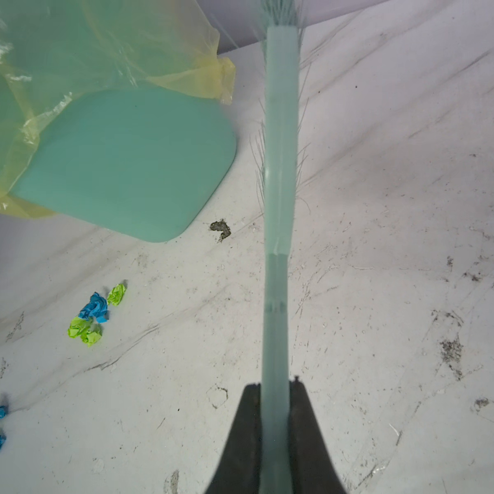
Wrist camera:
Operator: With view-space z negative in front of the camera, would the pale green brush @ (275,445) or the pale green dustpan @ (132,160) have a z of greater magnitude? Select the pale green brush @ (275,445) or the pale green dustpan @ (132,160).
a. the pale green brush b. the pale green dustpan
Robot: b
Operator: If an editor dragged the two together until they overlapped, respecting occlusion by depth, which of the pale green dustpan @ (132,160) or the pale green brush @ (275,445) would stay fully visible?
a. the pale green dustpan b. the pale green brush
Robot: b
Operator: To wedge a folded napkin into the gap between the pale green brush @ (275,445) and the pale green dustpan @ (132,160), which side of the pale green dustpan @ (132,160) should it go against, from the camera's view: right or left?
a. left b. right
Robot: b
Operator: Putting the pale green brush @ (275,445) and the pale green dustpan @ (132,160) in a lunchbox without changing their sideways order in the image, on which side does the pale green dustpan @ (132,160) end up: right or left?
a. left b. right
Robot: a
